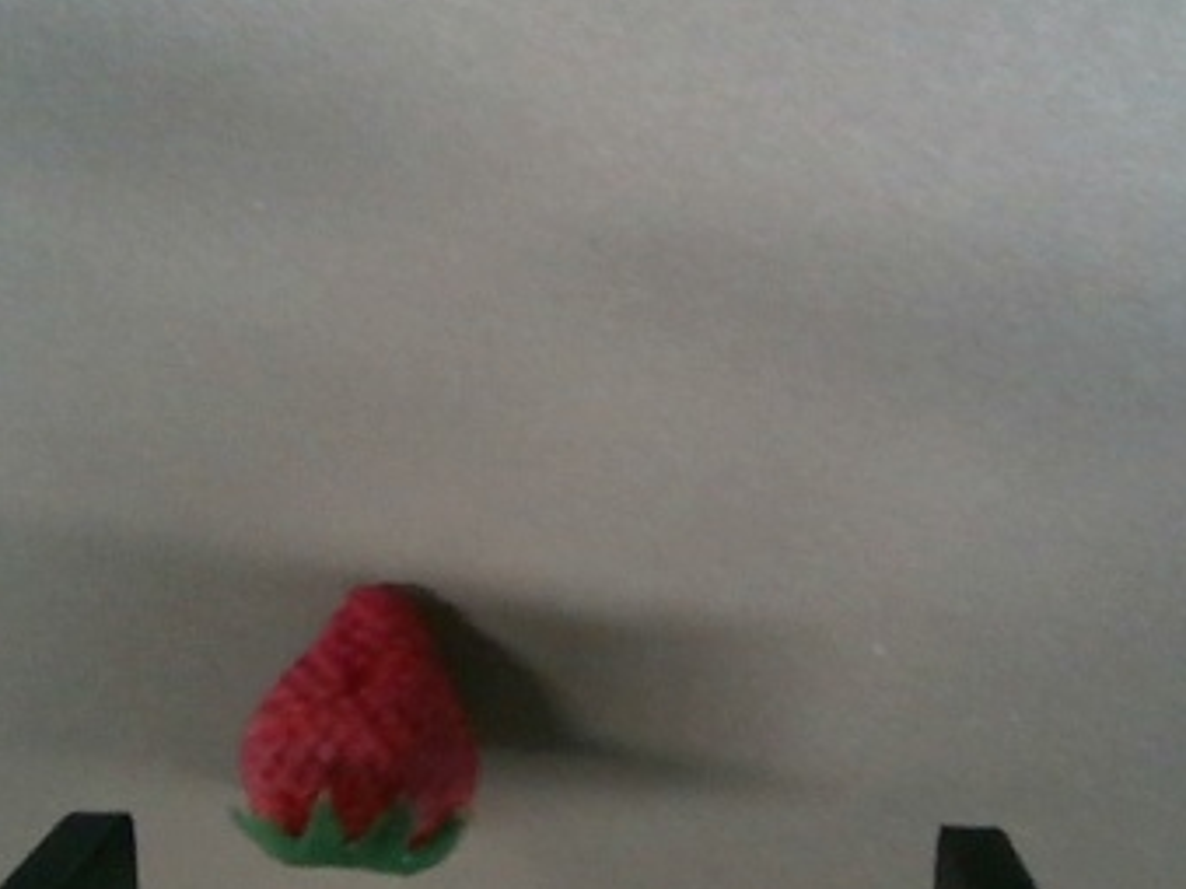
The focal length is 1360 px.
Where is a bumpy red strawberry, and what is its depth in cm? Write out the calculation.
Position in the image: (358, 761)
Endpoints: (355, 864), (368, 584)
Size in the image = √((368 − 355)² + (864 − 584)²) = 280 px
Actual size ≈ 3.7 cm
Distance = focal length × actual size / size in the image = 1360 × 3.7 / 280 = 18.0 cm
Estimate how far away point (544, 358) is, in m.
0.183
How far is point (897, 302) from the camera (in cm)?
18.1
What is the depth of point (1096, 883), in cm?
20.1
